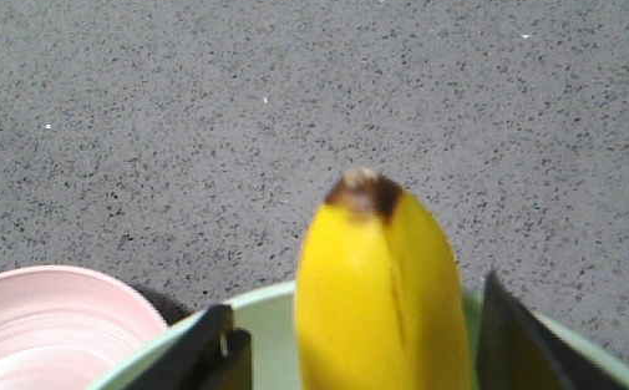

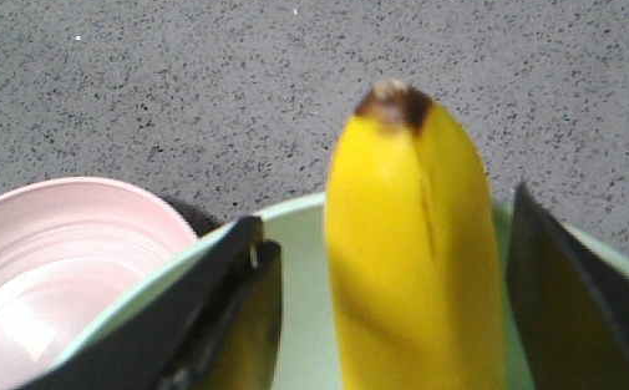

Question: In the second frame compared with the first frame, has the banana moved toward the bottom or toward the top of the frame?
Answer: toward the top

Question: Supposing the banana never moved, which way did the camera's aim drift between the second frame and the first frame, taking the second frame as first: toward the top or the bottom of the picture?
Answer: the top

